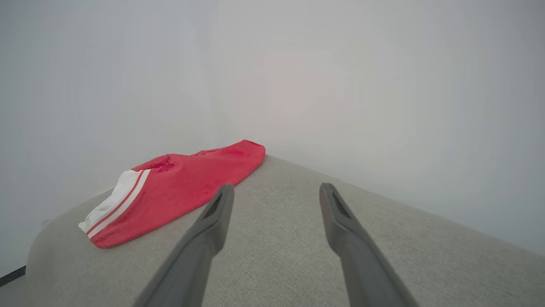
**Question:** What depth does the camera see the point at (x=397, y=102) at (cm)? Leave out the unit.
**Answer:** 45.1

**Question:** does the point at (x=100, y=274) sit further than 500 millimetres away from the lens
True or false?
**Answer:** false

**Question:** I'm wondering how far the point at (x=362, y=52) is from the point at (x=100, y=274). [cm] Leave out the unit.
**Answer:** 60.4

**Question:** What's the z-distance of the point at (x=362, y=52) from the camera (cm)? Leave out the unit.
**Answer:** 45.8

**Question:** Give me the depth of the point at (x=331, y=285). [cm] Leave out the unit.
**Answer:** 23.9

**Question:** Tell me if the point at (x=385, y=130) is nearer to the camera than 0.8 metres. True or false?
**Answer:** true

